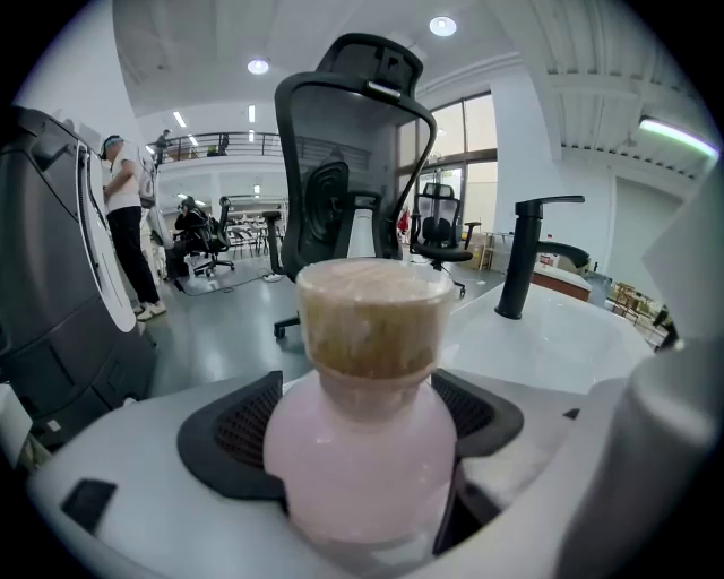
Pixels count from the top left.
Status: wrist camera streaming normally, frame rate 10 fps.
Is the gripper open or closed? Open, around a bottle
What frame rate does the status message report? The status message reports a frame rate of 10 fps.
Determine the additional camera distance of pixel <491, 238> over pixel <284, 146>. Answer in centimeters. 249.6 centimeters
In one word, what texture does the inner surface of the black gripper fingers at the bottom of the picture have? Ridged
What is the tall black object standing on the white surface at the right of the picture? It is a black faucet.
